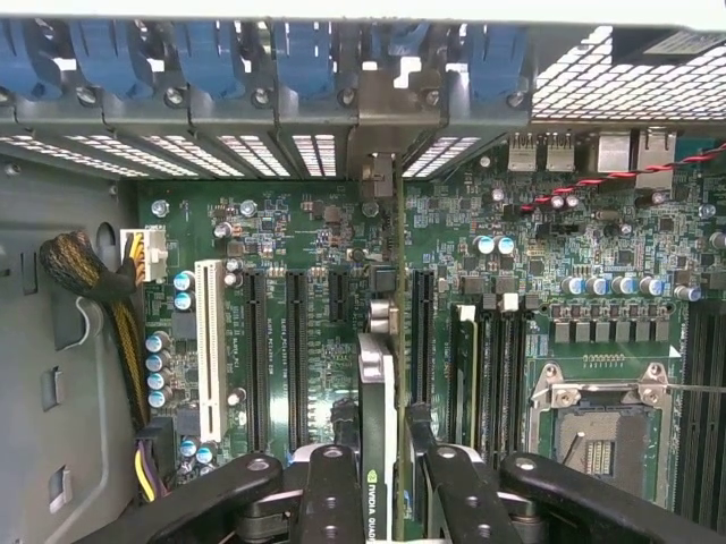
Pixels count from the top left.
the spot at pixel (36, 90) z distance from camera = 9.7 cm
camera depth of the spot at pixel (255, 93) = 10.4 cm
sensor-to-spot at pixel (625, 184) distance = 19.8 cm
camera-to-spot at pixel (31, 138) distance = 11.8 cm
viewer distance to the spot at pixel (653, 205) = 21.8 cm
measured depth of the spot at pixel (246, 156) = 15.2 cm
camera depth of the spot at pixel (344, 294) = 21.7 cm
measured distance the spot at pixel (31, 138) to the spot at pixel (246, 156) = 6.0 cm
